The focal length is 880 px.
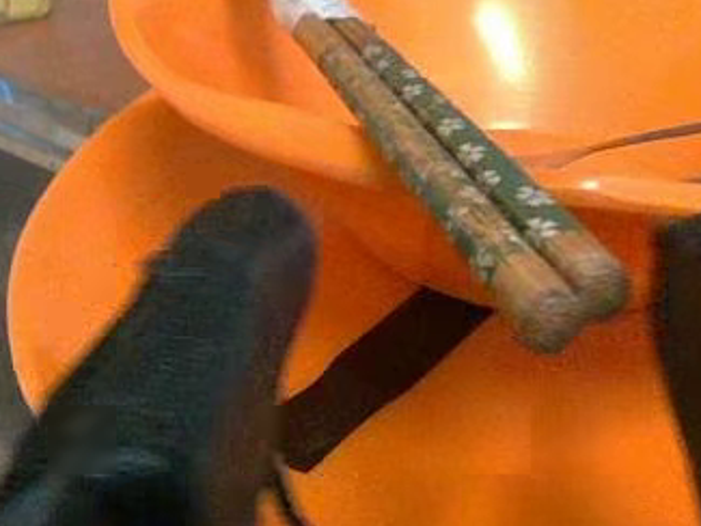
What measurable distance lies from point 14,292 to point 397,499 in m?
0.084

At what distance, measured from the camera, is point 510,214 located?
9.8cm

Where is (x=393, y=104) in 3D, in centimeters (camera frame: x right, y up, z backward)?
(0.6, 2.3, -12.6)

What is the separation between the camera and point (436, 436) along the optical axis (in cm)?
15.9

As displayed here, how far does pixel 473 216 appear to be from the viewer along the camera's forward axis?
9.8cm

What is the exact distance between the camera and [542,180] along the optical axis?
119 mm

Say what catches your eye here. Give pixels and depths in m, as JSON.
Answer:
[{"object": "dark flat strip", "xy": [369, 380], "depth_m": 0.171}]

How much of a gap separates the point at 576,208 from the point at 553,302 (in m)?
0.042

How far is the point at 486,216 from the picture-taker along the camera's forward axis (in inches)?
3.85

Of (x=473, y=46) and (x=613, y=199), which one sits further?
(x=473, y=46)

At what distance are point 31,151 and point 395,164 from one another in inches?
7.88

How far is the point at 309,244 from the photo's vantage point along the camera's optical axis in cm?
10.4

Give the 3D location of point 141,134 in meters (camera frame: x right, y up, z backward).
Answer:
(-0.055, 0.034, -0.233)

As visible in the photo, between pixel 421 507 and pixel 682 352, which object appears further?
pixel 421 507

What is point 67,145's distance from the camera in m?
0.283

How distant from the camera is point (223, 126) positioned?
0.144 metres

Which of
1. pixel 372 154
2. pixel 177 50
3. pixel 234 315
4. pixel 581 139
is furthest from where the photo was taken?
pixel 581 139

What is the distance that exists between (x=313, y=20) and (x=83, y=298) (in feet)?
0.234
